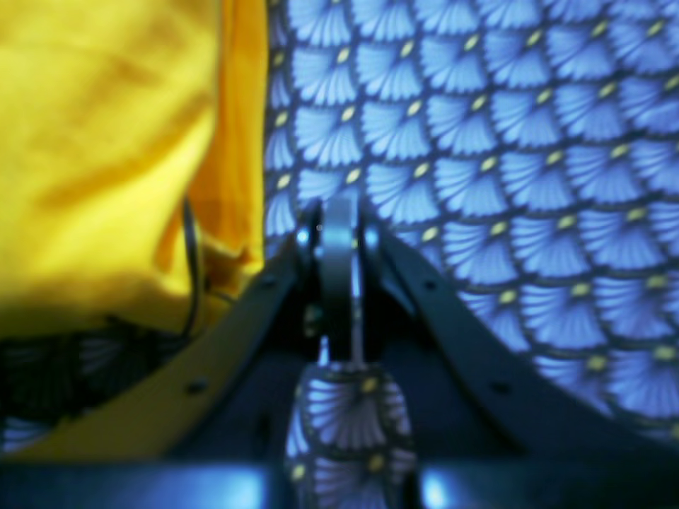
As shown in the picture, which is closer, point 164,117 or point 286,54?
point 164,117

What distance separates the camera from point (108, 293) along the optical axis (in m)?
0.111

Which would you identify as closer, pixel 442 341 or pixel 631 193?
pixel 442 341

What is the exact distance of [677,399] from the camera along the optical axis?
139 millimetres

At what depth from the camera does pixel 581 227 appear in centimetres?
14.9

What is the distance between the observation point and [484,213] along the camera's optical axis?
5.95 inches

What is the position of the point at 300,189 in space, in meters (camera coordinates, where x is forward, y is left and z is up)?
(0.154, 0.015, 0.026)

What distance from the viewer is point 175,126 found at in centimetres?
12.0

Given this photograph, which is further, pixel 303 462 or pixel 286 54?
pixel 286 54

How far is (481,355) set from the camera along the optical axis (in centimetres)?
6.4

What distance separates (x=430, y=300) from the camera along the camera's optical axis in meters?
0.077

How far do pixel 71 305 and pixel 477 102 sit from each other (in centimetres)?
16.1

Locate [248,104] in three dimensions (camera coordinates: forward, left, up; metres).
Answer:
(0.153, 0.035, 0.059)

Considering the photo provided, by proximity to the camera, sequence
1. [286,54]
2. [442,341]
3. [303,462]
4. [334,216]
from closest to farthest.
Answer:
[442,341] < [334,216] < [303,462] < [286,54]

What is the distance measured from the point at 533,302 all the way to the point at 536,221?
0.032m

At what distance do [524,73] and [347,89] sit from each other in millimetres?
75

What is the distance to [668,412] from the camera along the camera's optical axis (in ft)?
0.452

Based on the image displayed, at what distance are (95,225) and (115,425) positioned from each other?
0.077 m

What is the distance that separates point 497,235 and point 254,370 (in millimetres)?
117

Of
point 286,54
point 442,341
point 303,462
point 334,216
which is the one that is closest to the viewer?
point 442,341

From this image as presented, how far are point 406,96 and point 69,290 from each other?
137mm

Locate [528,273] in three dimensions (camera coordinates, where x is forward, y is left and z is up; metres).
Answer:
(0.147, -0.073, -0.008)

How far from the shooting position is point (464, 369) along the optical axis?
0.197 ft
